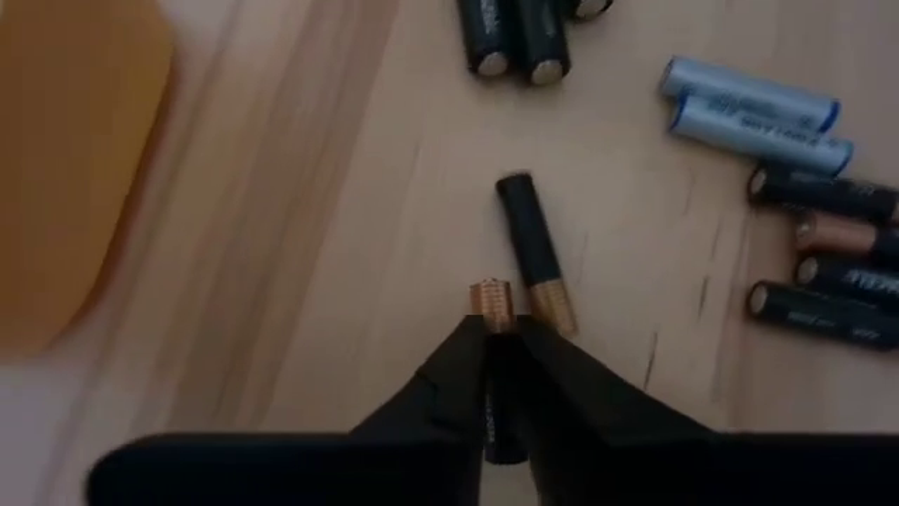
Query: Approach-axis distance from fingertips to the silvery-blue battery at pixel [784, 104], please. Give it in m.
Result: 0.024 m.
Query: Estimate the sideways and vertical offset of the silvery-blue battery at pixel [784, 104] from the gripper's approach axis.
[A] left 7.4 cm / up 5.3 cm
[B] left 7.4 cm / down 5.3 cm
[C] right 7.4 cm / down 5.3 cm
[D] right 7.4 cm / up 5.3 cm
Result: D
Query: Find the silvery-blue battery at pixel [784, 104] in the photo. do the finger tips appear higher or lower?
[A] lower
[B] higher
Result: A
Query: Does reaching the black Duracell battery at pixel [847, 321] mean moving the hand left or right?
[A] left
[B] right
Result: B
